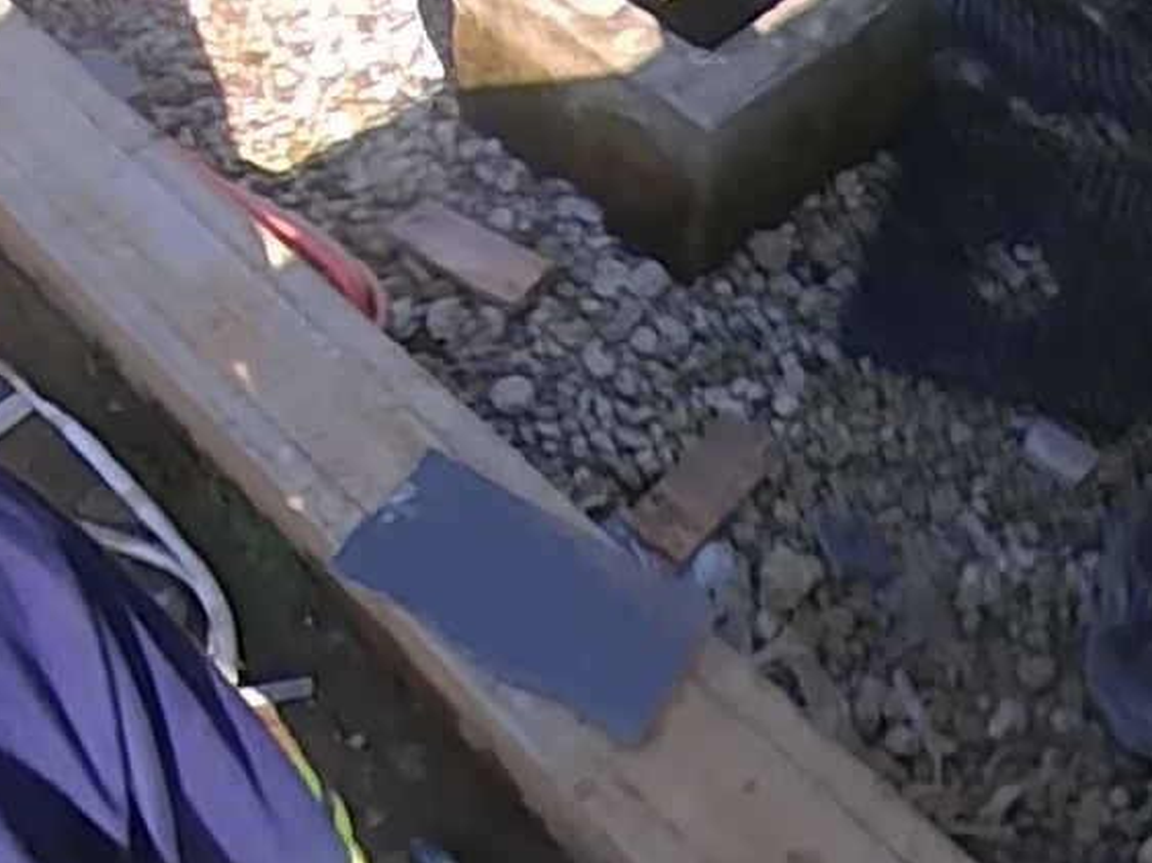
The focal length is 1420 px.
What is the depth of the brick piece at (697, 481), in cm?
173.7
